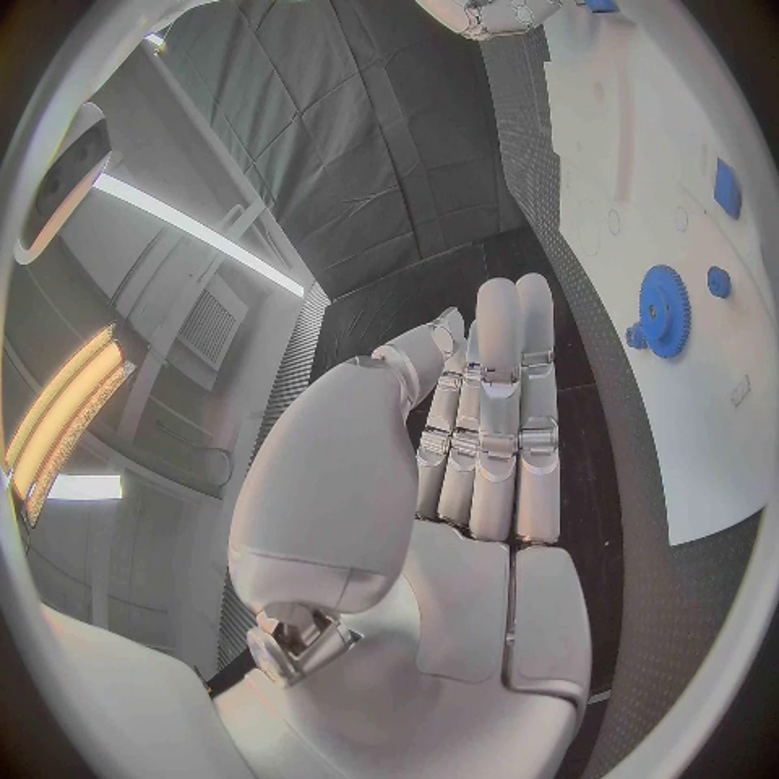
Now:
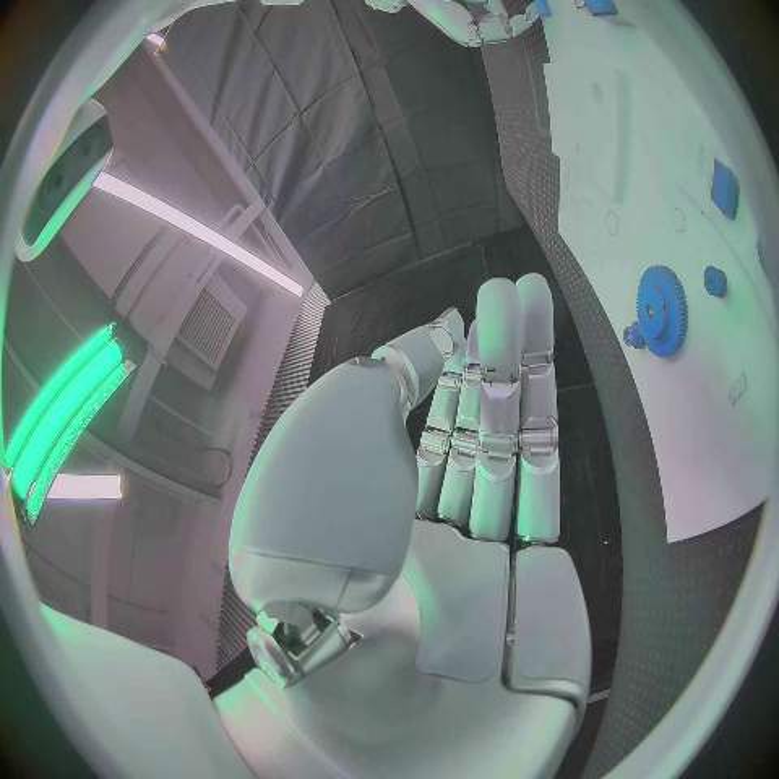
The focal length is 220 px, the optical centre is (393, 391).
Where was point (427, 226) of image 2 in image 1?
[428, 226]
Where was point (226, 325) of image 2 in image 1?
[226, 326]
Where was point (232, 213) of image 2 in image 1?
[233, 213]
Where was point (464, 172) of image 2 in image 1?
[465, 172]
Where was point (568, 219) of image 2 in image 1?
[569, 218]
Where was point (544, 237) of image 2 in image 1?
[545, 236]
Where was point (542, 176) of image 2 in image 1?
[543, 174]
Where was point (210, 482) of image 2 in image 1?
[210, 483]
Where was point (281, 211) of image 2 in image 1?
[281, 211]
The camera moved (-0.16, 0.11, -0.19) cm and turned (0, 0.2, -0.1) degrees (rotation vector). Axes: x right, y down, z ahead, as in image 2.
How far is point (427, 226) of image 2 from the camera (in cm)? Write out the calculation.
Match in image 1: (428, 226)
Lens distortion: too large to triangulate
Depth by eye: about 102.5 cm
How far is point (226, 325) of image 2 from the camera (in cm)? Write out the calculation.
Match in image 1: (226, 326)
Lens distortion: too large to triangulate
Depth by eye: about 149.8 cm
